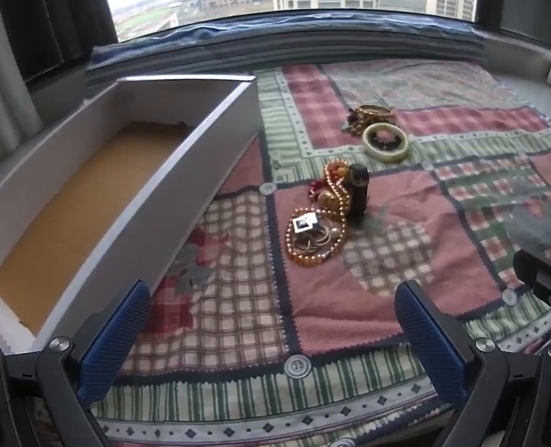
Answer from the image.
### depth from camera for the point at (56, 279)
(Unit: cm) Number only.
31

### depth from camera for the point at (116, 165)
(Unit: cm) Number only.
46

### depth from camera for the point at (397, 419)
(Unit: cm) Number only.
20

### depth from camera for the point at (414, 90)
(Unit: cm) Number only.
56

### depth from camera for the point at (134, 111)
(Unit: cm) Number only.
53

